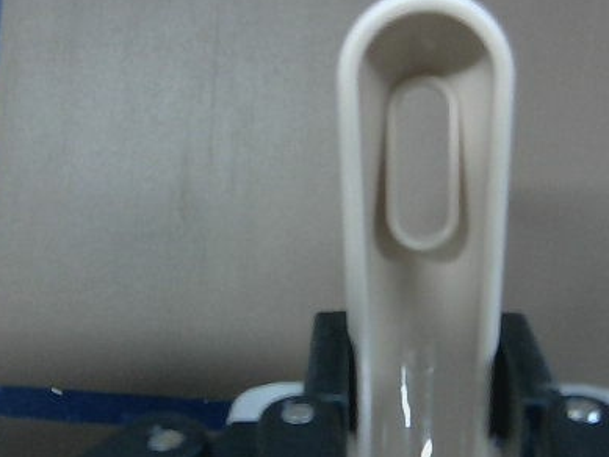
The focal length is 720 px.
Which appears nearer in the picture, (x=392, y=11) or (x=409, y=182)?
(x=392, y=11)

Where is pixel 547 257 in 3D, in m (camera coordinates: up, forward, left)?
(-0.009, 0.221, -0.075)

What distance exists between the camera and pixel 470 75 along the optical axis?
160 millimetres

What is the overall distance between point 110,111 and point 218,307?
75 millimetres

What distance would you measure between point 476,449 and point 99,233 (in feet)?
0.474

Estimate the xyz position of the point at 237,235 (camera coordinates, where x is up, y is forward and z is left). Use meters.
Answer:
(-0.002, 0.236, 0.021)

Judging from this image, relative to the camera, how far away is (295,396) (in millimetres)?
114

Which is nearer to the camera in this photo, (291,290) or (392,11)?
(392,11)

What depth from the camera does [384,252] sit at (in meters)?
0.161

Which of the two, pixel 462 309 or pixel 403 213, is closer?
pixel 462 309

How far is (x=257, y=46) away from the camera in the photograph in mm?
240

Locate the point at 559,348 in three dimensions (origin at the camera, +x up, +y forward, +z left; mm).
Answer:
(-37, 219, -78)

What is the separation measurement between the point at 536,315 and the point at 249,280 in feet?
0.297

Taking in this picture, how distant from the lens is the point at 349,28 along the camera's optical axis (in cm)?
23.6

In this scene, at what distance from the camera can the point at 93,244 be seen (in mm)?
244

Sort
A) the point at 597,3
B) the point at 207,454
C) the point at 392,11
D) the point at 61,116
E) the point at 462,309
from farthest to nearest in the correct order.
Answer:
the point at 61,116
the point at 597,3
the point at 462,309
the point at 392,11
the point at 207,454

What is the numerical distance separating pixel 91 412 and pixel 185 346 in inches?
1.45

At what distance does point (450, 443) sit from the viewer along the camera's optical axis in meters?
0.160

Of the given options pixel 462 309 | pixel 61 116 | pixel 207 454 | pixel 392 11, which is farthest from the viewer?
pixel 61 116

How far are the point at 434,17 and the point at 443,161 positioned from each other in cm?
9.1

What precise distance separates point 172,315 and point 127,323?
1.5 cm

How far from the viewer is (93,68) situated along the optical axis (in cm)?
24.8

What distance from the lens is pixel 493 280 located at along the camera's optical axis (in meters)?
0.149
